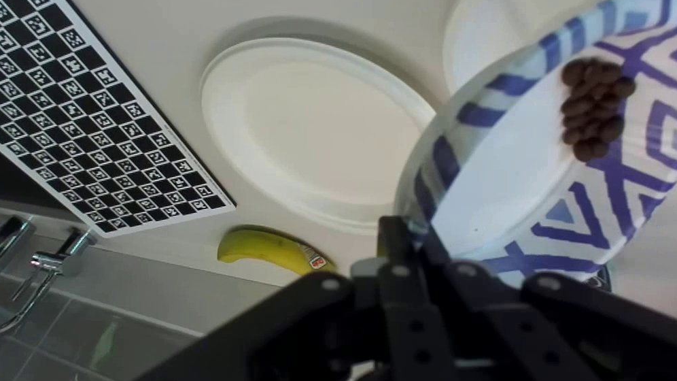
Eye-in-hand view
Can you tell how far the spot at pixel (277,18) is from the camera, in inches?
About 12.8 in.
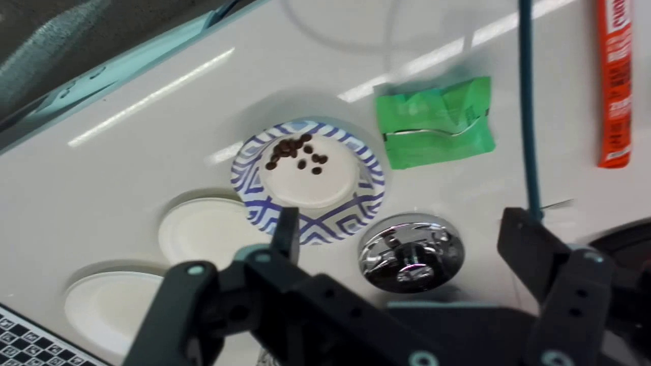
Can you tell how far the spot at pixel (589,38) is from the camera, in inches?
About 12.0 in.
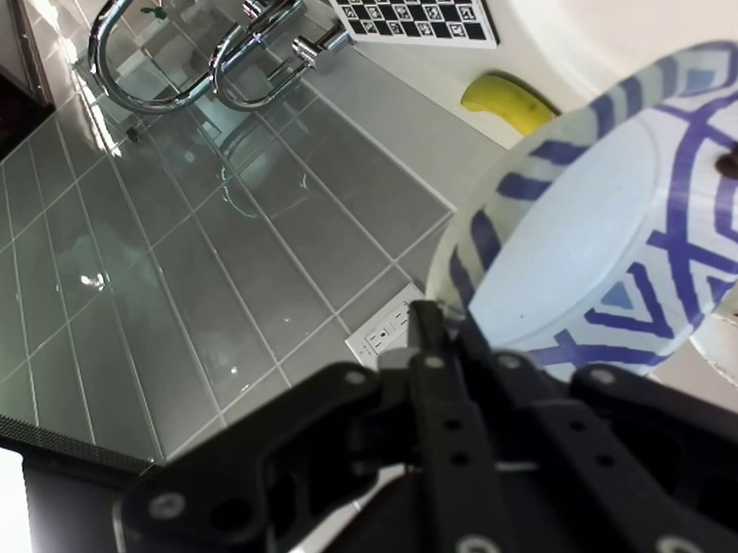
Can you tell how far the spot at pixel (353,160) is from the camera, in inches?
About 35.0 in.
